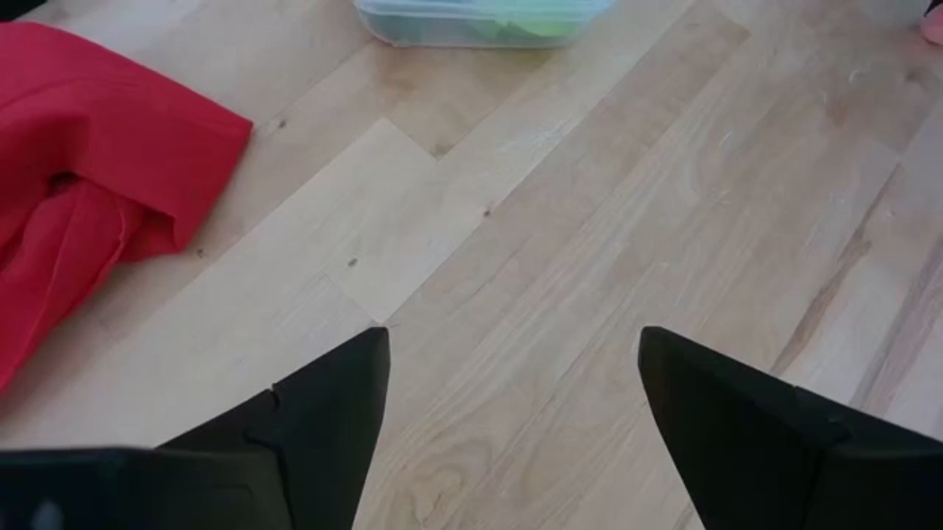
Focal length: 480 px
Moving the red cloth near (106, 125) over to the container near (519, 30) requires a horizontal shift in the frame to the right.
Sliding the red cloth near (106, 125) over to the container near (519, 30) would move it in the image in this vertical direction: up.
